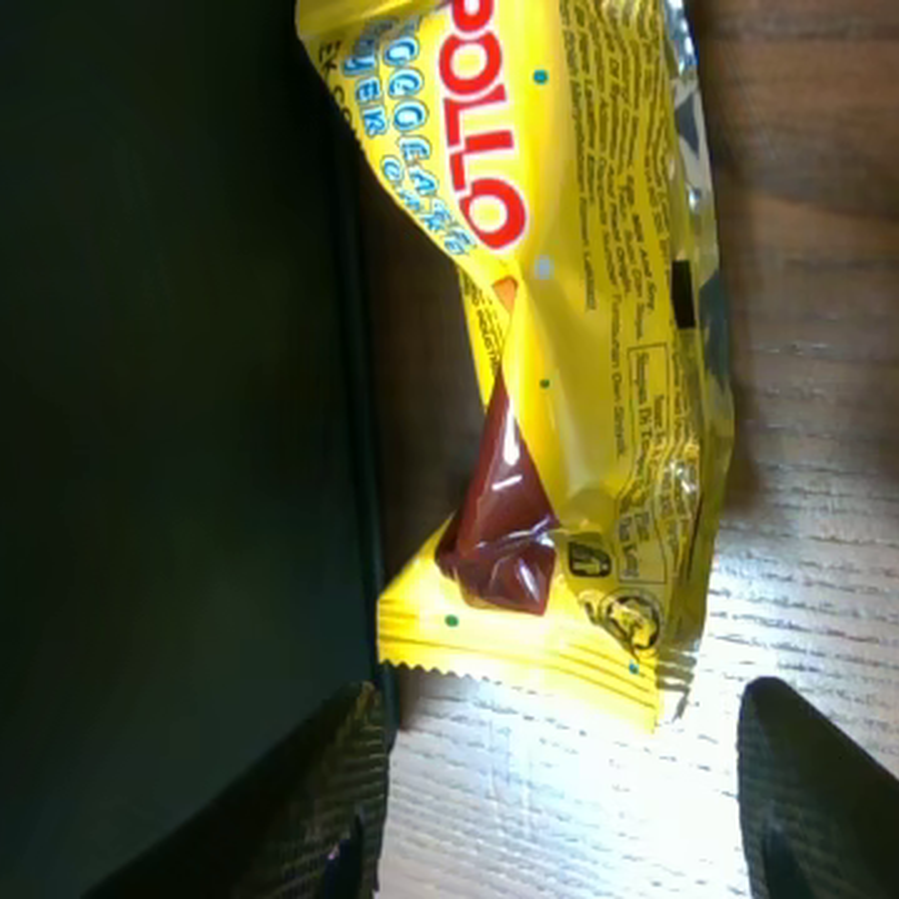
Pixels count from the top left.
Looking down the gripper's axis, the fingertips are behind the packet by 1 inch.
In the gripper frame, the vertical correction needed to align with the packet is 3 inches up.
